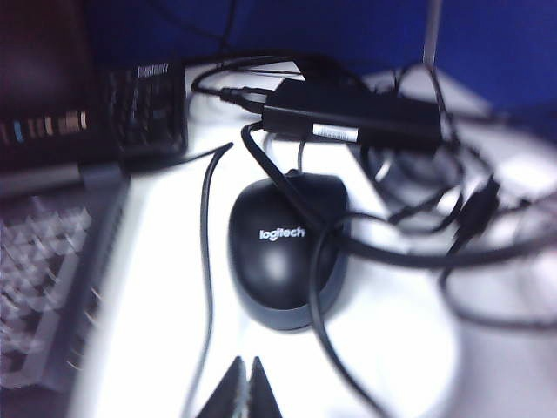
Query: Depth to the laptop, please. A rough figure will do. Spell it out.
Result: Twenty-four centimetres
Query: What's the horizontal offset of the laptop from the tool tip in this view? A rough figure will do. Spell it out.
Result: Left by twelve centimetres
